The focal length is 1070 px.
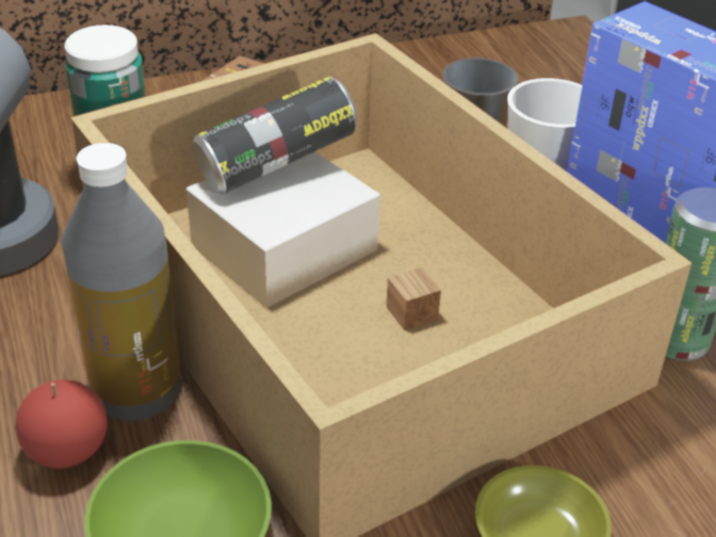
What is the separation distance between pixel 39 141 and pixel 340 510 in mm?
572

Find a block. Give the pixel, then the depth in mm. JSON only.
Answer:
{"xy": [412, 298], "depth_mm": 838}

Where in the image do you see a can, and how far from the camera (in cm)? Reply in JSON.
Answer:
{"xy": [275, 134], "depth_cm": 87.1}

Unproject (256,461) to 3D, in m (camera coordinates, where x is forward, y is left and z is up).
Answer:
(0.744, 0.071, -0.135)

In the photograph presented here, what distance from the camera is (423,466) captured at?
700 millimetres

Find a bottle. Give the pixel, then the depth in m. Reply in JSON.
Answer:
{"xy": [121, 291], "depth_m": 0.701}

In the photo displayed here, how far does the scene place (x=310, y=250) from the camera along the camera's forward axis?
0.873 m

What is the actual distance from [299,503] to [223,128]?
1.078 ft

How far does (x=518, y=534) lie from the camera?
0.703 meters

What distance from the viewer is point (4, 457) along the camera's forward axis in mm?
747

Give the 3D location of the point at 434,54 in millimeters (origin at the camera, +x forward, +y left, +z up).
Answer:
(1226, -87, 245)

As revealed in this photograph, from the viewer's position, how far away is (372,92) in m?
1.020

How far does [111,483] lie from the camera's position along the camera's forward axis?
0.702 meters

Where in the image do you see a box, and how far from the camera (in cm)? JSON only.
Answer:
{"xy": [687, 124], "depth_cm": 79.7}

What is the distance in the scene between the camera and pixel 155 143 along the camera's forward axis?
0.919m

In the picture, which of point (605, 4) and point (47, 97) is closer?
point (47, 97)

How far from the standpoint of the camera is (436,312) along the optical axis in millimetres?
861

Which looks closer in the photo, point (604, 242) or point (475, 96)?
point (604, 242)

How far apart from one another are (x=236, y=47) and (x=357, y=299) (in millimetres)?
528

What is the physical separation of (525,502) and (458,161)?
0.327m

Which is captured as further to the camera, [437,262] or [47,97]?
[47,97]
